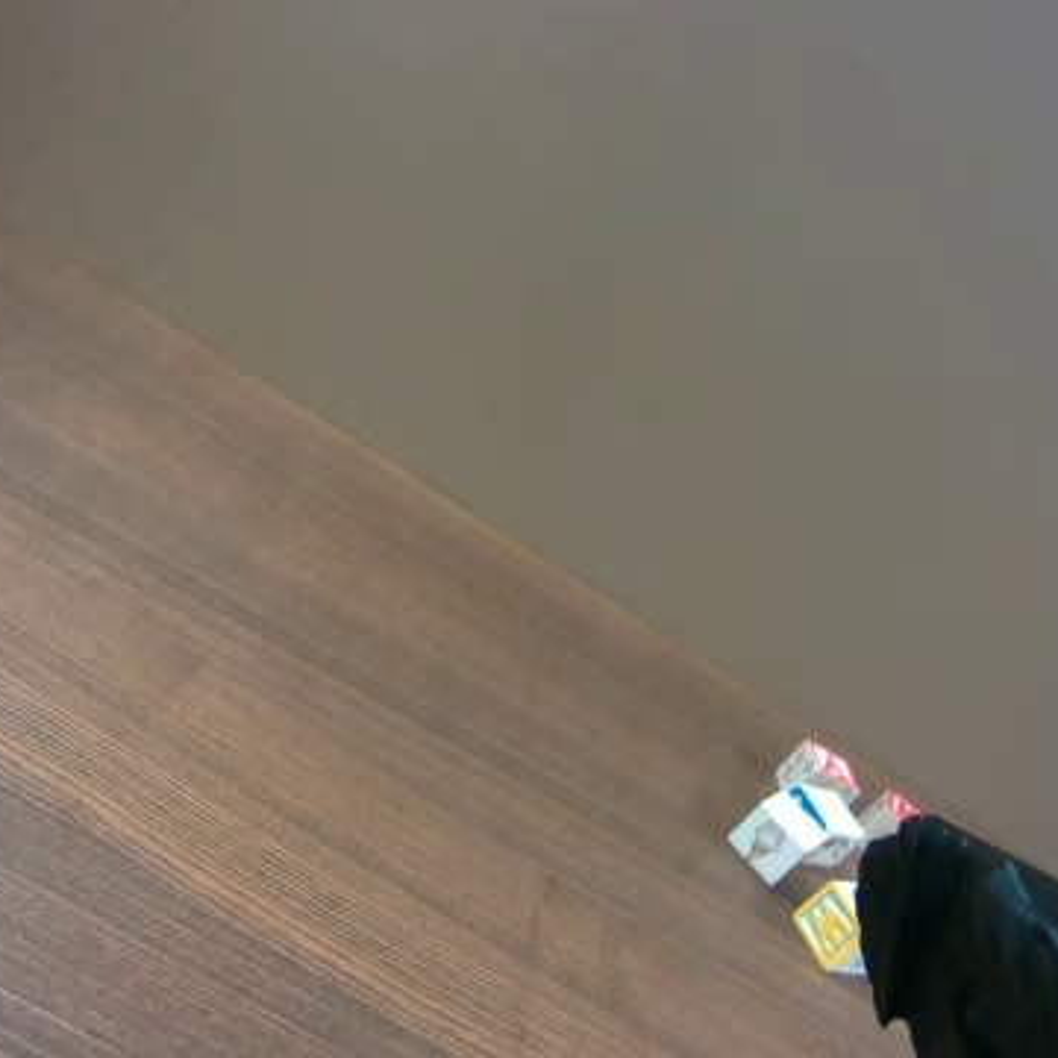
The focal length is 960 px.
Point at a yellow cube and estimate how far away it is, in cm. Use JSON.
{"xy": [827, 915], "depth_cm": 44.4}
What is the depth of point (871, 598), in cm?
61.2
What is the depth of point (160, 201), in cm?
61.4
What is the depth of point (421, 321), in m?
0.607
